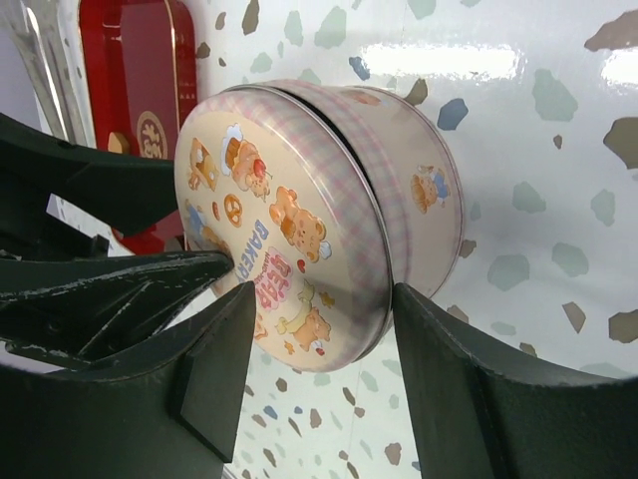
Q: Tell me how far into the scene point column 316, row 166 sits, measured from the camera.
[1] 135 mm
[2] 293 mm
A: [1] 135 mm
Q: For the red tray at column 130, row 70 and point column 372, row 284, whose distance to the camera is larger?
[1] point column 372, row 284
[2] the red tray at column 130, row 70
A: [2] the red tray at column 130, row 70
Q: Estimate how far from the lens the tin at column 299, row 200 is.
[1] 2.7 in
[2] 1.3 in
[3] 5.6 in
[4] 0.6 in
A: [3] 5.6 in
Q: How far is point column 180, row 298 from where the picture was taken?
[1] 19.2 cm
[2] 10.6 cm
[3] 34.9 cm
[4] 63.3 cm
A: [1] 19.2 cm
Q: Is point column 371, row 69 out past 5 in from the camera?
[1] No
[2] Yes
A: [2] Yes
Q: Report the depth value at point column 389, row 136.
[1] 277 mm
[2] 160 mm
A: [2] 160 mm
